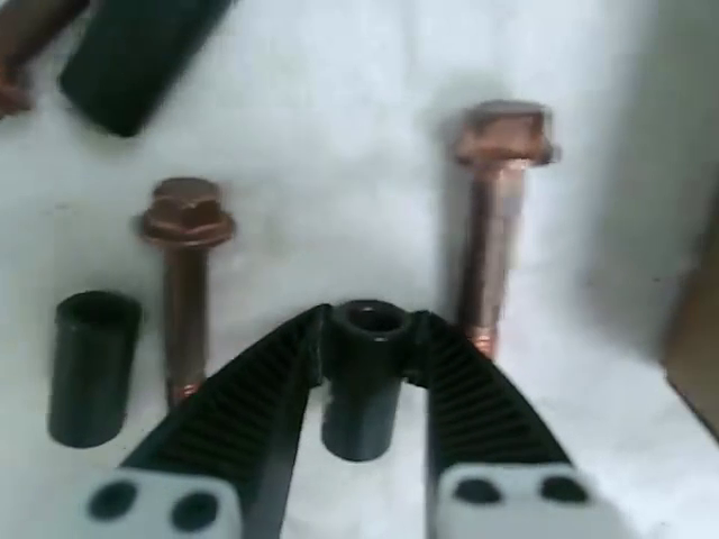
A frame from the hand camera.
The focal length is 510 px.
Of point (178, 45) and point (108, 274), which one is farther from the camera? Point (108, 274).
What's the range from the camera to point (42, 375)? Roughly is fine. Approx. 125 millimeters.
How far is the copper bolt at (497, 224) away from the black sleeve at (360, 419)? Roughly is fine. Approx. 55 millimeters.
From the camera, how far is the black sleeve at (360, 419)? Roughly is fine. Approx. 117 millimeters.
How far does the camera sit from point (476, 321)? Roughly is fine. Approx. 107 millimeters.
